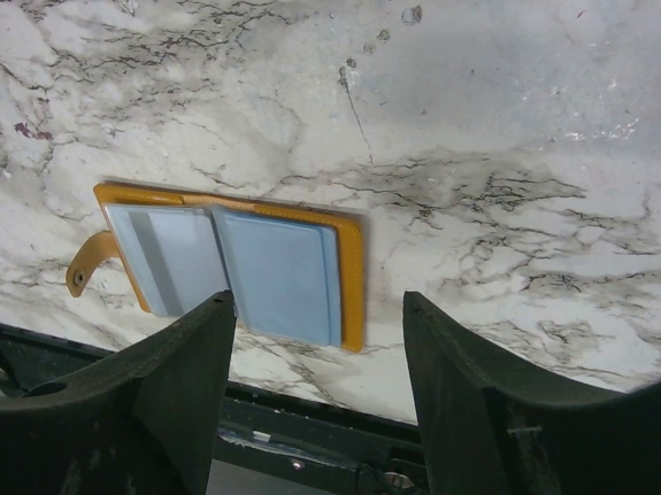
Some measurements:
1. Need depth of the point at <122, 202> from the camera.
roughly 25.6 cm
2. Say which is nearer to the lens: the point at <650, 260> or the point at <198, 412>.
the point at <198, 412>
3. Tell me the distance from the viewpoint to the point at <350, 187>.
roughly 21.7 cm
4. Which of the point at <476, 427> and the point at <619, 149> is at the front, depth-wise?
the point at <476, 427>
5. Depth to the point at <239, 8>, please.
roughly 17.8 cm
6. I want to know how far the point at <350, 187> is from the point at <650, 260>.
roughly 13.8 cm
